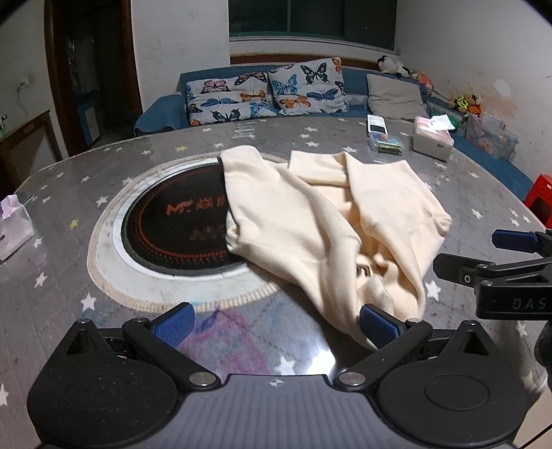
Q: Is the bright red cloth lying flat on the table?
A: The cloth is cream, not red, and it's rumpled.
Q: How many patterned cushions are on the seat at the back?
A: There are two patterned cushions.
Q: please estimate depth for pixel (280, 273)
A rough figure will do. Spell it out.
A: Twenty-two centimetres.
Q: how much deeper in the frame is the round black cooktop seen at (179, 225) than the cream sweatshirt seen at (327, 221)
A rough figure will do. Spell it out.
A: Seven centimetres.
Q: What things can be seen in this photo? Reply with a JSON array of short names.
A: ["table", "cream cloth", "round dark disc", "patterned cushions", "blue seat", "window", "black gripper"]
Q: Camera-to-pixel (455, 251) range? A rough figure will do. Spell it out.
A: Twenty-five centimetres.
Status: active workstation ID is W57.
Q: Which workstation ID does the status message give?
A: W57
